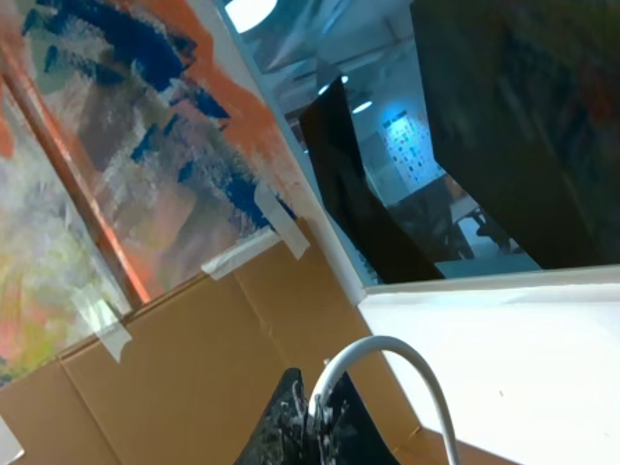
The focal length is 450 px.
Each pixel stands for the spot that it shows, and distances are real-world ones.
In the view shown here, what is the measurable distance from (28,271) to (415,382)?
86.1cm

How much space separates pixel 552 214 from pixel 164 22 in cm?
121.5

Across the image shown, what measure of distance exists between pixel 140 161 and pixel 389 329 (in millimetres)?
673

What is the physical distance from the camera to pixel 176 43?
1.04m

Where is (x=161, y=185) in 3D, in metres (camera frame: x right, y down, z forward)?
(-0.324, -0.103, 0.976)

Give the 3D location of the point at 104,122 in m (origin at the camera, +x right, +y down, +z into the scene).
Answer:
(-0.438, -0.234, 0.952)

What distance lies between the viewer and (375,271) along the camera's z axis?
111.0cm

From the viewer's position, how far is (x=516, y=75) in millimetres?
1437

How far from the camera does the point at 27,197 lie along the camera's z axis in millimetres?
869

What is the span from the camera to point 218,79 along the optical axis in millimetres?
1070

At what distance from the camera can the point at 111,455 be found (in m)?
0.85

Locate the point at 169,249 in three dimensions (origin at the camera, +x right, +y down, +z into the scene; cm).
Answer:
(-30.0, 3.6, 95.9)

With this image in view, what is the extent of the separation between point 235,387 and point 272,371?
90mm

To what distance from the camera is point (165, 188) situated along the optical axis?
97.9 centimetres

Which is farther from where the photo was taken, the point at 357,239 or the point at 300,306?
the point at 357,239

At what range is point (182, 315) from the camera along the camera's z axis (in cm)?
94.3

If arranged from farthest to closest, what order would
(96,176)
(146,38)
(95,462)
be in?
1. (146,38)
2. (96,176)
3. (95,462)

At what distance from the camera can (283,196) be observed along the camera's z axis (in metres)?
1.08

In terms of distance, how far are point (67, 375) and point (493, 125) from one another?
1279 millimetres

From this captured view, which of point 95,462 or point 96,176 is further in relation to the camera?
point 96,176

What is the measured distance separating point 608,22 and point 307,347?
163.1cm

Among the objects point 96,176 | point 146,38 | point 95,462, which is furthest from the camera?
point 146,38

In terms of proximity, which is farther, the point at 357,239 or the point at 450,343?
the point at 357,239
